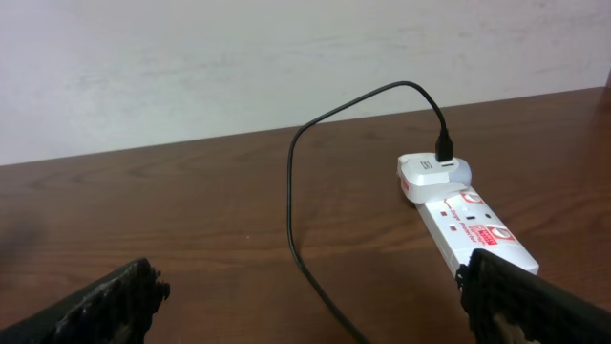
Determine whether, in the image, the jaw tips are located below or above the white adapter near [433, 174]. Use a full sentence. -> The jaw tips appear below the white adapter near [433, 174] in the image.
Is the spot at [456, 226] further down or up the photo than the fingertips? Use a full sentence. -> In the photo, the spot at [456, 226] appears further up.
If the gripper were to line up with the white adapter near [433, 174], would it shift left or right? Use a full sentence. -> The white adapter near [433, 174] is positioned to the gripper's right.
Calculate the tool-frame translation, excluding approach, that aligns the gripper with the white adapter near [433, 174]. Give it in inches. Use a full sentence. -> In the end effector's frame, pointing the fingers straight at the white adapter near [433, 174] calls for a shift of 5.3 inches to the right and 2.6 inches down.
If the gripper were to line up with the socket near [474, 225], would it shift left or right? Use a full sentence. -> The socket near [474, 225] is positioned to the gripper's right.
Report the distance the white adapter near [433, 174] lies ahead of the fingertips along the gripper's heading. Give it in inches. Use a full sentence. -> In the gripper's forward direction, the gap from the tips to the white adapter near [433, 174] measures 8.6 inches.
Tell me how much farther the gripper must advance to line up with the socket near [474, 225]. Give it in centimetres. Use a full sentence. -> In the gripper's forward direction, the gap from the tips to the socket near [474, 225] measures 17.2 centimetres.
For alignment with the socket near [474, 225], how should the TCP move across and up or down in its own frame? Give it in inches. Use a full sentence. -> The alignment correction needed for the socket near [474, 225] in the gripper frame is 6.3 inches to the right and 3.8 inches down.
